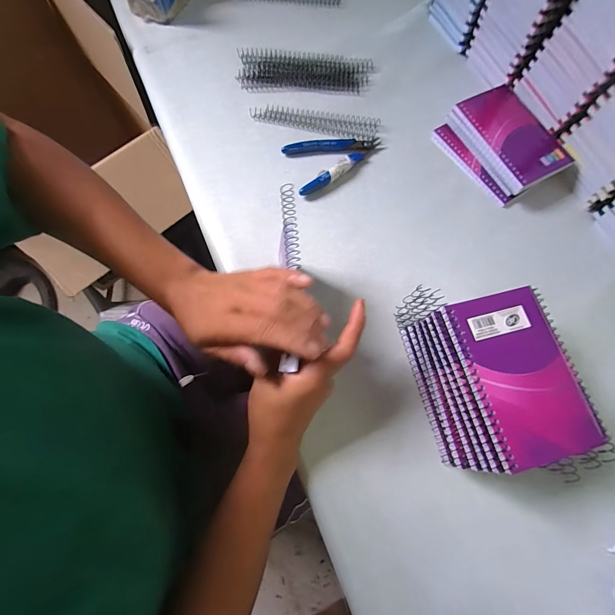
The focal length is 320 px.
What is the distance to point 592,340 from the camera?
34.4 cm

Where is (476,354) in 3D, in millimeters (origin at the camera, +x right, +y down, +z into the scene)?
(134, 38, 254)

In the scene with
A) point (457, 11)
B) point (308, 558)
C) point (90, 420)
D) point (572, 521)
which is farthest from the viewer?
point (308, 558)

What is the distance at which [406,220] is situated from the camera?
1.230 ft

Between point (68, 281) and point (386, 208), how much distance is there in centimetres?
51.0

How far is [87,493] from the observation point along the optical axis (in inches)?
7.82

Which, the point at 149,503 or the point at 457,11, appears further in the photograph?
the point at 457,11

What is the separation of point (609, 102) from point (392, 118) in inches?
8.78

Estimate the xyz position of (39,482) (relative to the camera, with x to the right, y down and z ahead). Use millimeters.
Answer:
(-150, 98, 178)

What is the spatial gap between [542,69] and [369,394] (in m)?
0.436

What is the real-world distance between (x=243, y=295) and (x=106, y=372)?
138mm

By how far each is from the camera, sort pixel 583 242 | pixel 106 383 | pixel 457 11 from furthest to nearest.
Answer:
1. pixel 457 11
2. pixel 583 242
3. pixel 106 383

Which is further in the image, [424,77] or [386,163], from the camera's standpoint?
[424,77]

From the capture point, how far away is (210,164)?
0.385 m

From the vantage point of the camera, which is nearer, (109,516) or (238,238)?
(109,516)

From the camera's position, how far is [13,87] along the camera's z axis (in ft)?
1.702

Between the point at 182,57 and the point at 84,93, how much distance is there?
0.815ft

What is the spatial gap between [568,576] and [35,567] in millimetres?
398

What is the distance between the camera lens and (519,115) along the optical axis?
1.267 feet

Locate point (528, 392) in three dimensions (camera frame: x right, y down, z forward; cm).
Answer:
(17.1, 6.6, 24.6)

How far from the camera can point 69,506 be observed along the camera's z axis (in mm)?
187

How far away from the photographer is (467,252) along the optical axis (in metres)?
0.363

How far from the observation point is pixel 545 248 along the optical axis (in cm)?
37.3
